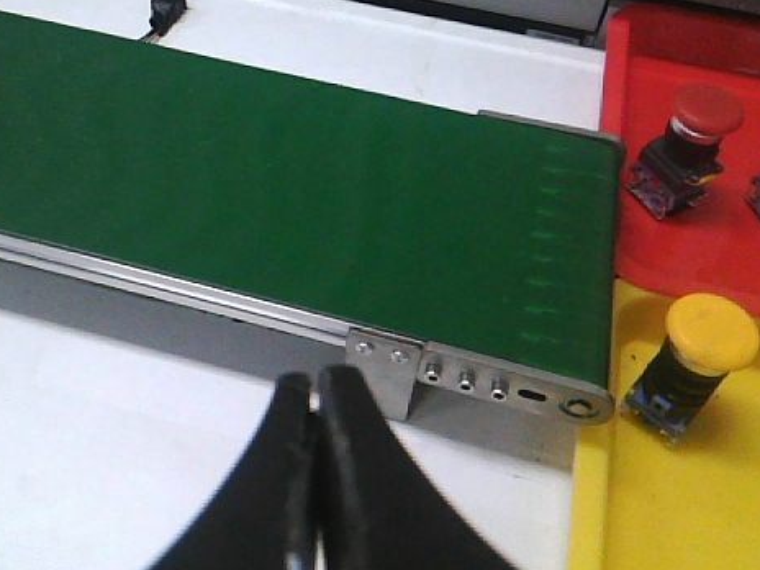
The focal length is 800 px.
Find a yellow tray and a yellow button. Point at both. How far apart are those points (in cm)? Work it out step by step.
Yellow tray: pixel (714, 528), depth ~ 36.2 cm
Yellow button: pixel (714, 334), depth ~ 34.1 cm
Offset in the image plane ~ 9.0 cm
Depth offset = 36.2 - 34.1 = 2.1 cm
Distance = sqrt(offset in the image plane**2 + depth offset**2) = sqrt(9.0**2 + 2.1**2) = 9.2 cm
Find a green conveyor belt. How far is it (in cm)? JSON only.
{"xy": [364, 208], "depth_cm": 39.0}
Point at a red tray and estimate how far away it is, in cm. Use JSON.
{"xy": [714, 248], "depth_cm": 46.5}
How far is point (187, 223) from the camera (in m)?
0.38
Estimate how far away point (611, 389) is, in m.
0.34
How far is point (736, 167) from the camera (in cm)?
50.7
